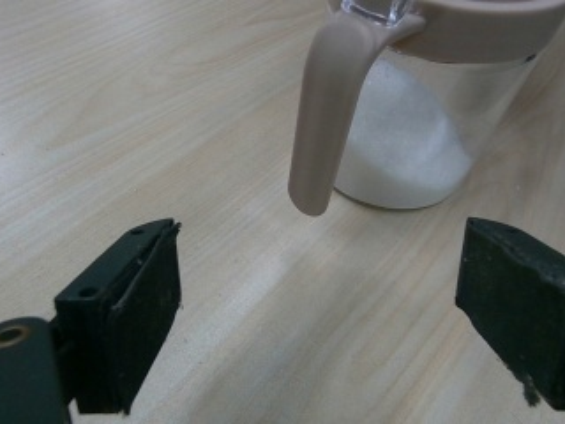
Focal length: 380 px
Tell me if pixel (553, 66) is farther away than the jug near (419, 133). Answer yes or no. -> yes
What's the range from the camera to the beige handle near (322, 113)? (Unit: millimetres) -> Looks like 111 millimetres.
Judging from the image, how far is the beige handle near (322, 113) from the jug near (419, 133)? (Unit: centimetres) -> It's about 5.2 centimetres.
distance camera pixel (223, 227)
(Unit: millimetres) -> Approximately 165 millimetres.
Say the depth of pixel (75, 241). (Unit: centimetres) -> It's about 15.7 centimetres away.
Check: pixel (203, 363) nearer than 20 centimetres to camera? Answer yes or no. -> yes
